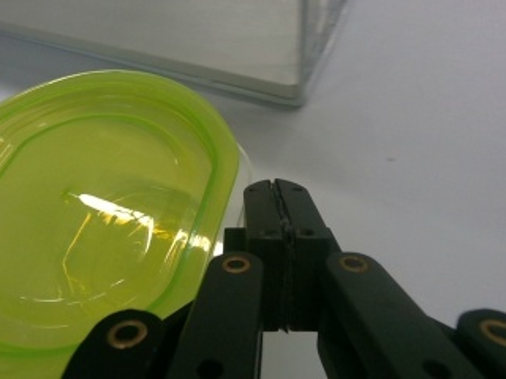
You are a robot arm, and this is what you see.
Question: How far away does the translucent green container located at [65, 237] sit from the point where this was shot?
1) 16 cm
2) 7 cm
3) 36 cm
4) 79 cm
Answer: 1

Question: How far away does pixel [364, 174] sit from the point where this was shot?
1) 17 cm
2) 8 cm
Answer: 1

Question: How far away does pixel [144, 249] sit from the point where this was shot?
1) 26 cm
2) 16 cm
Answer: 2

Question: How far away does pixel [348, 48] sit from the point where this was shot?
1) 14 cm
2) 10 cm
3) 21 cm
Answer: 3

Question: How far away does pixel [337, 73] sit from the point where this was shot?
1) 34 cm
2) 57 cm
3) 20 cm
4) 12 cm
Answer: 3

Question: How far away does pixel [477, 328] sit from the point where this was shot?
1) 1 cm
2) 6 cm
3) 2 cm
4) 3 cm
Answer: 2

Question: Would pixel [459, 28] be more than 28 cm from the camera in this shot?
1) Yes
2) No
Answer: 2

Question: Check whether the distance from the camera to pixel [249, 72] exceeds 34 cm.
1) Yes
2) No
Answer: 2

